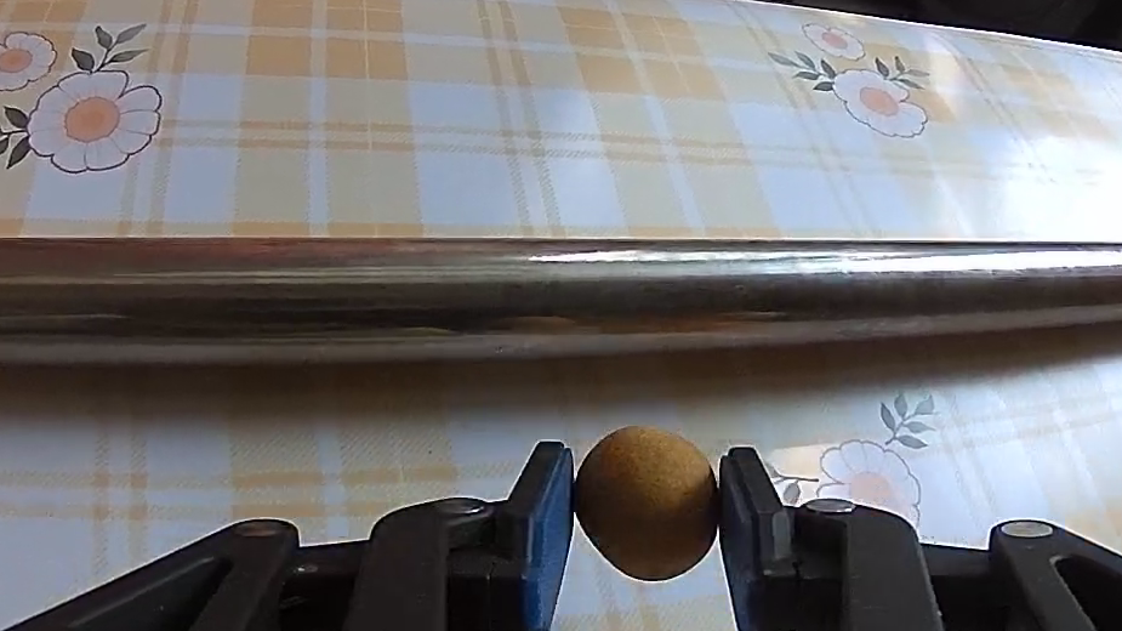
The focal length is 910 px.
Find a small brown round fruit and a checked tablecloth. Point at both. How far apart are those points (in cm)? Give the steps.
Small brown round fruit: pixel (647, 501), depth ~ 12.7 cm
Checked tablecloth: pixel (416, 62), depth ~ 25.1 cm
Gap in the image plane ~ 11.1 cm
Depth gap = 25.1 - 12.7 = 12.4 cm
Distance = sqrt(gap in the image plane**2 + depth gap**2) = sqrt(11.1**2 + 12.4**2) = 16.6 cm
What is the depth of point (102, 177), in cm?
19.1
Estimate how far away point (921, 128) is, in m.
0.312
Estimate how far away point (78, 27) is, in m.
0.218
